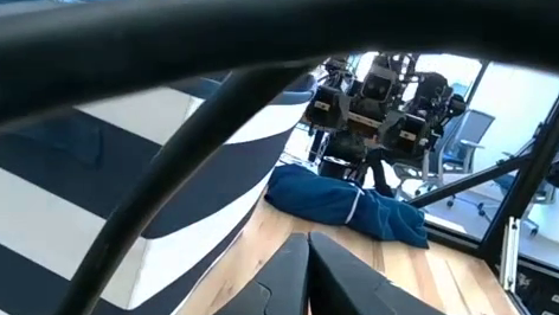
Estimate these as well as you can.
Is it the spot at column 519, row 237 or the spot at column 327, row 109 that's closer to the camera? spot at column 327, row 109
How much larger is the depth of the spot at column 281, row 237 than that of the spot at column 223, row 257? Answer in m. 0.112
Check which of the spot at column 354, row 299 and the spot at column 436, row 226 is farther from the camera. spot at column 436, row 226
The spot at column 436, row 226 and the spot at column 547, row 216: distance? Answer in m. 3.568
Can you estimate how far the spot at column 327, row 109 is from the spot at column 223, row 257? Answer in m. 0.294
